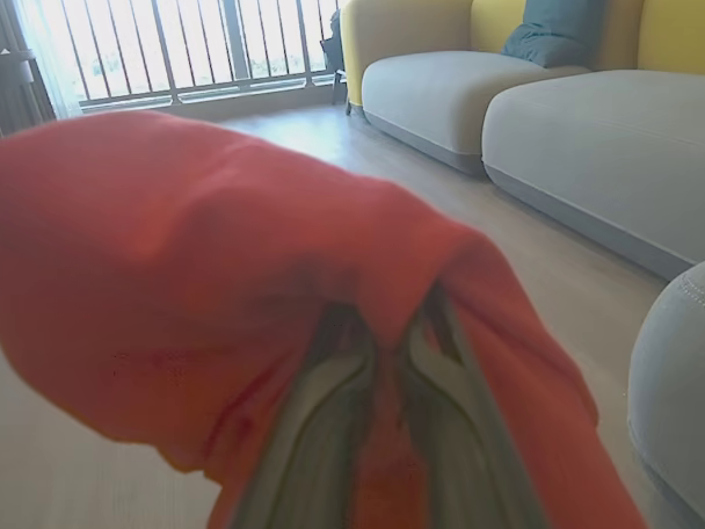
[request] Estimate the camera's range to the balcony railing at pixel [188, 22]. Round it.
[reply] Approx. 3.4 metres.
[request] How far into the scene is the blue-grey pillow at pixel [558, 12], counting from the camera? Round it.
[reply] Approx. 1.9 metres.
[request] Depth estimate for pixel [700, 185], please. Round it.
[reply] Approx. 1.0 metres.
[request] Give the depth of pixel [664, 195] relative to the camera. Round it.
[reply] Approx. 1.1 metres.
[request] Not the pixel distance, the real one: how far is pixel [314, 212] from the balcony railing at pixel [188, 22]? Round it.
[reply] Approx. 3.7 metres.
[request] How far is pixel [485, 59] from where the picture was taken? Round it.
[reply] Approx. 2.1 metres.
